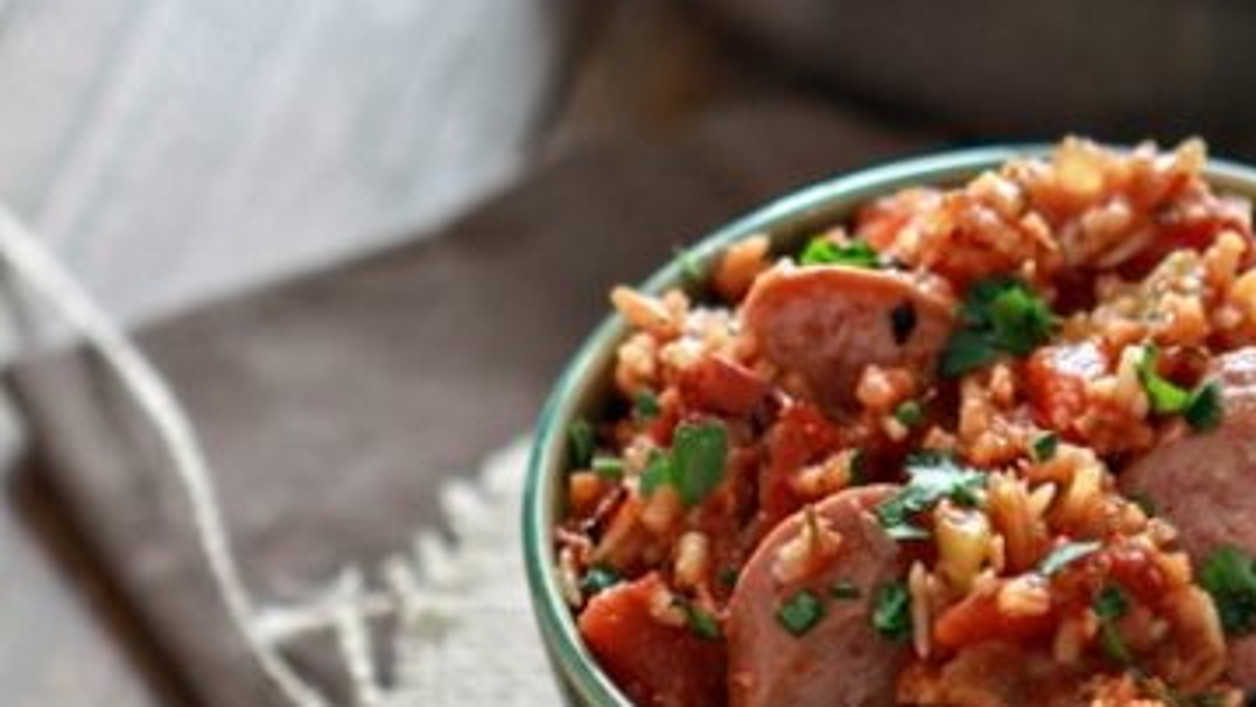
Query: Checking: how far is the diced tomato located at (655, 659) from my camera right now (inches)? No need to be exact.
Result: approx. 19 in
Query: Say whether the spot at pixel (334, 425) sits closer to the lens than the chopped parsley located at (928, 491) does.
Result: no
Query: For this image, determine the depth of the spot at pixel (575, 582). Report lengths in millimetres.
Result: approx. 486 mm
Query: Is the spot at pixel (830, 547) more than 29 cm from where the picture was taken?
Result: yes
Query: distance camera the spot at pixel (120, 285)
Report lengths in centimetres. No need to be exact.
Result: approx. 69 cm
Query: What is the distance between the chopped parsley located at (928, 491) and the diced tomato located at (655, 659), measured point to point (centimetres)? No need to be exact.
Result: approx. 4 cm
